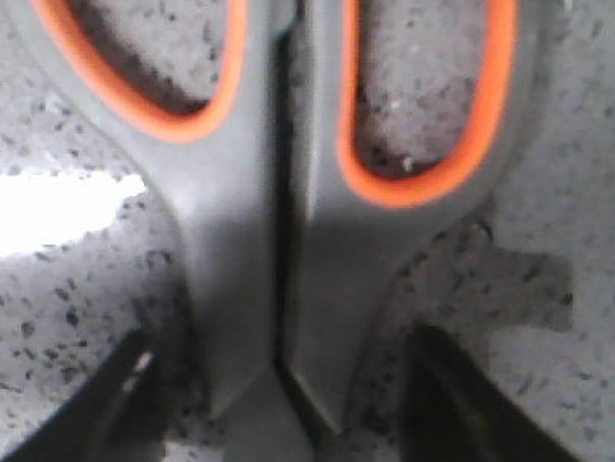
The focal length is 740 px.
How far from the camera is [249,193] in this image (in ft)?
0.382

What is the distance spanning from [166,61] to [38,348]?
0.055 metres

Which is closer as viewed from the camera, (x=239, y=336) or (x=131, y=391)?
(x=131, y=391)

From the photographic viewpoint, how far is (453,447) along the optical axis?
0.089 meters

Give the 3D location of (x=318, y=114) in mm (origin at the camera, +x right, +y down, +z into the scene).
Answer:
(2, -18, 113)

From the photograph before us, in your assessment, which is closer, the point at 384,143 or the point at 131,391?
the point at 131,391

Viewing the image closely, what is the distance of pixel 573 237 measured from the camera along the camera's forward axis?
130mm

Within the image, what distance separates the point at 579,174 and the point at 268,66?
0.057 metres

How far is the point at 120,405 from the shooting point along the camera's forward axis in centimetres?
9.2

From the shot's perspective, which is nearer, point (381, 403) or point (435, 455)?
point (435, 455)

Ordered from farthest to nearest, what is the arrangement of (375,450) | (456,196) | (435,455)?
1. (375,450)
2. (456,196)
3. (435,455)

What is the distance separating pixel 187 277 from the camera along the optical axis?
0.120m

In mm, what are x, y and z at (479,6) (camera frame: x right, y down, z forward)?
(28, -36, 119)

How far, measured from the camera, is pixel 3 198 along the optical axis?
123 mm

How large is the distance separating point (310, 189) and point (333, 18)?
0.086ft

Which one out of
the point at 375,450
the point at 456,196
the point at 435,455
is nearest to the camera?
the point at 435,455

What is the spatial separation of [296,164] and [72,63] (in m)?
0.038

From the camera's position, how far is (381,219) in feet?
0.384

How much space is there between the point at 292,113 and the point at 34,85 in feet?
0.139

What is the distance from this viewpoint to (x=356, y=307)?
12.0 centimetres

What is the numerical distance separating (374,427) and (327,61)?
6.6 cm

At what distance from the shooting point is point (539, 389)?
137 millimetres

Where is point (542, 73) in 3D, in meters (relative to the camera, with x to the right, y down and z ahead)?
(0.039, -0.026, 0.123)
